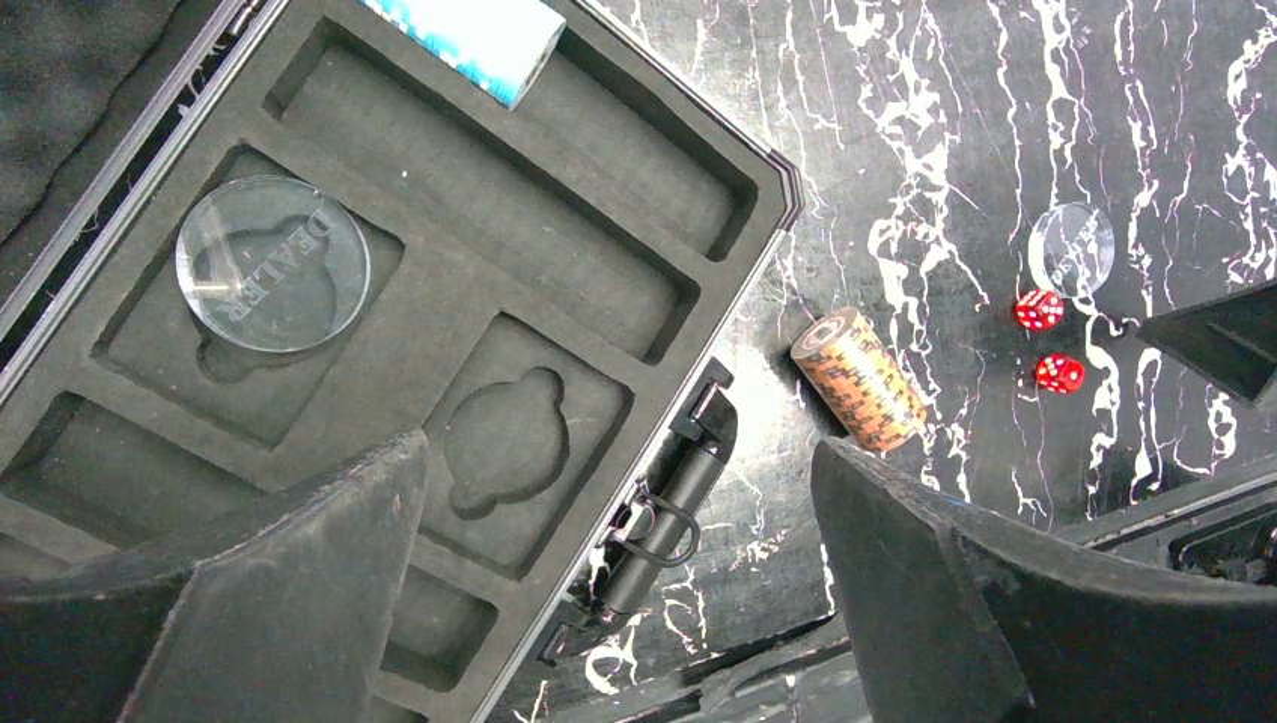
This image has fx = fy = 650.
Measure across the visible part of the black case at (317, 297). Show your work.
True span ≈ 20.9 cm
Endpoints: (139, 181), (625, 499)
Apparent span = √((625 − 139)² + (499 − 181)²) = 581 px
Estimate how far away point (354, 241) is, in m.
0.242
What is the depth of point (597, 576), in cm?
32.7
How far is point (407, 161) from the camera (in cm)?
25.7
